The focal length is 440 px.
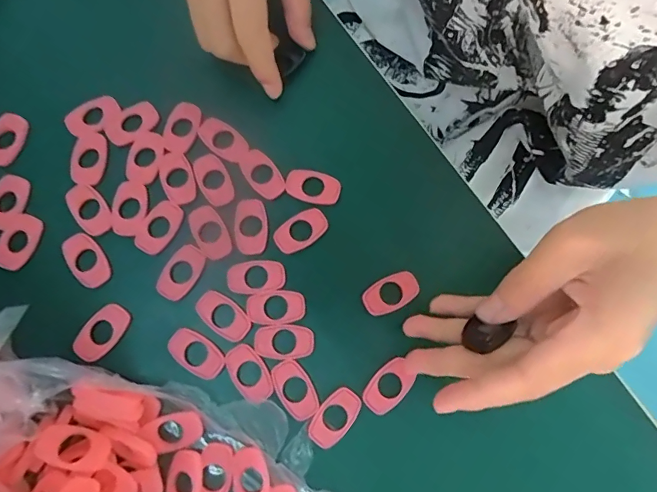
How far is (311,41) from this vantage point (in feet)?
0.923

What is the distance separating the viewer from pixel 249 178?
0.266m

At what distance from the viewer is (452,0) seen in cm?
29.3

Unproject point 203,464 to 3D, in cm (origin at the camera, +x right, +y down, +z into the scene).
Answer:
(-6.5, 11.4, 23.0)

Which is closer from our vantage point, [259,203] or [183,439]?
[183,439]

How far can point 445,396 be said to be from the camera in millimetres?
196

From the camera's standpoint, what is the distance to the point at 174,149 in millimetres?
269

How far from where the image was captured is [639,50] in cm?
22.1

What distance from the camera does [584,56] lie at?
0.234 m

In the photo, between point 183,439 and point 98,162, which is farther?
point 98,162

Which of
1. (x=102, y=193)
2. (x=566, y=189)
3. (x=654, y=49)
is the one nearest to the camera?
(x=654, y=49)

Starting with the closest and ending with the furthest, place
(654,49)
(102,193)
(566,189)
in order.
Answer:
(654,49) < (102,193) < (566,189)

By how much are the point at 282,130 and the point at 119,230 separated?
118mm

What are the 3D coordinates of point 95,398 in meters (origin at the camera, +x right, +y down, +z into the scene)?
(-0.114, 0.075, 0.215)

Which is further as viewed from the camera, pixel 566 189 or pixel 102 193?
pixel 566 189

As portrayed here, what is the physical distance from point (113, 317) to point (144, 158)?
0.097 meters

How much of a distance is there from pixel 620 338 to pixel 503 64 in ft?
0.745

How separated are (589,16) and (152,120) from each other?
0.247 meters

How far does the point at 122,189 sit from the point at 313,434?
178 millimetres

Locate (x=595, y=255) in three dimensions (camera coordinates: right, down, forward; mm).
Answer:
(113, 4, 186)

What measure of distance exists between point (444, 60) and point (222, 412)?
298mm

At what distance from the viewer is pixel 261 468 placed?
22.9cm

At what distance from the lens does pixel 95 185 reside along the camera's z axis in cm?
26.4
